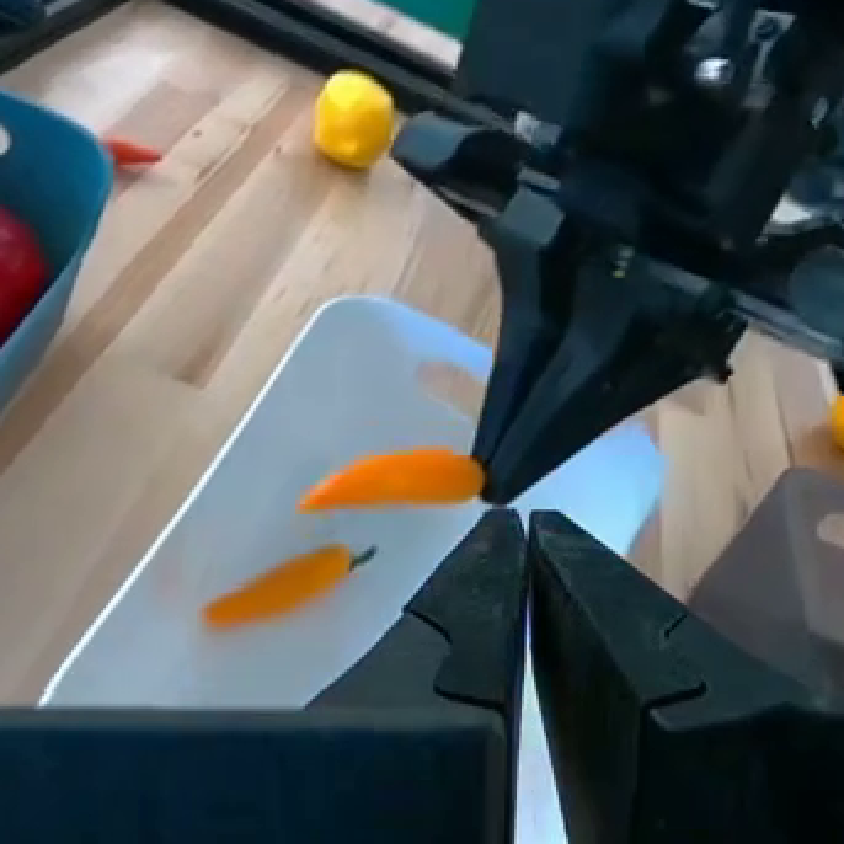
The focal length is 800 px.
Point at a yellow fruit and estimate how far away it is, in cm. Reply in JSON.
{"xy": [350, 102], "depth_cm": 48.2}
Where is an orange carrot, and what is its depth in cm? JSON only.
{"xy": [313, 574], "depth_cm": 29.0}
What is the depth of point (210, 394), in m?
0.341
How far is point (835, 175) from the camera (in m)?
2.158
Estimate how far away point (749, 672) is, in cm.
6.3
